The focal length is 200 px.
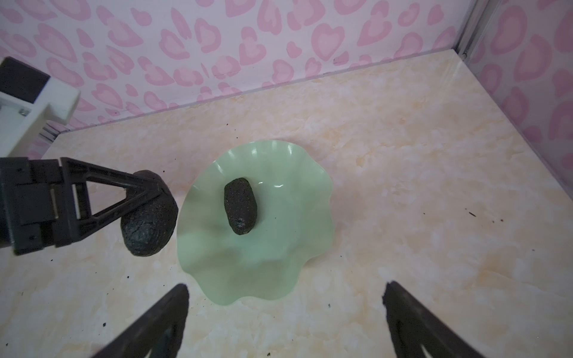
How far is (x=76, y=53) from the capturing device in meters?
0.474

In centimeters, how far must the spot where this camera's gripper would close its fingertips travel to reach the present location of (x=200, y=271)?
20.2

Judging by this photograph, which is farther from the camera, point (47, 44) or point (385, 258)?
point (47, 44)

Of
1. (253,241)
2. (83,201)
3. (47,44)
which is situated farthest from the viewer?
(47,44)

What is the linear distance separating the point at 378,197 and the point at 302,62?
362 millimetres

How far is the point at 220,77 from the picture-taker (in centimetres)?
52.2

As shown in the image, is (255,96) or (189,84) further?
(189,84)

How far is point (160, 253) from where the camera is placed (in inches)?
13.63

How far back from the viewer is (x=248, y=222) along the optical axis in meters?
0.294

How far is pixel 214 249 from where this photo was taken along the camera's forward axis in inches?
11.86

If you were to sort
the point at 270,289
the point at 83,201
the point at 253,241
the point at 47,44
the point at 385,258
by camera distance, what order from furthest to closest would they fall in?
the point at 47,44 → the point at 253,241 → the point at 385,258 → the point at 270,289 → the point at 83,201

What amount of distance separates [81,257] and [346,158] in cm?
52.1

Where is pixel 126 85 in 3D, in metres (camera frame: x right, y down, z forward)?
(-0.423, -0.236, 0.539)

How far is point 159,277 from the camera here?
32.5 cm

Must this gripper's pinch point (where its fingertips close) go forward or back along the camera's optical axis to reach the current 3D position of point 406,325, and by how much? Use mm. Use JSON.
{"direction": "back", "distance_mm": 19}

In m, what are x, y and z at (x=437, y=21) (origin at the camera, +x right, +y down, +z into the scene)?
(0.321, -0.312, 0.423)

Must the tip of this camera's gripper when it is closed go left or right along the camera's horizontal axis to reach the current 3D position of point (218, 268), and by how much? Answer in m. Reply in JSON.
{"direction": "left", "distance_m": 0.088}

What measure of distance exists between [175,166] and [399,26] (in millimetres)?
564

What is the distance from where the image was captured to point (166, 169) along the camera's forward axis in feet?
1.462

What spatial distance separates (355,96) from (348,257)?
312 millimetres

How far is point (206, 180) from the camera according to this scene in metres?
0.326

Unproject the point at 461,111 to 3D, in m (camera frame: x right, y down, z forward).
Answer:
(0.310, -0.111, 0.352)

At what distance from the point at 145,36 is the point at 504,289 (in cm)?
72.9

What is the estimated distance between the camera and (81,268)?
36.6cm

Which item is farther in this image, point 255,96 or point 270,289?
point 255,96

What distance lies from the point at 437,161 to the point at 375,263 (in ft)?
0.609

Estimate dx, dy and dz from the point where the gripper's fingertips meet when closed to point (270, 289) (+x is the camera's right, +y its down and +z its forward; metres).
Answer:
(-0.015, 0.069, 0.137)
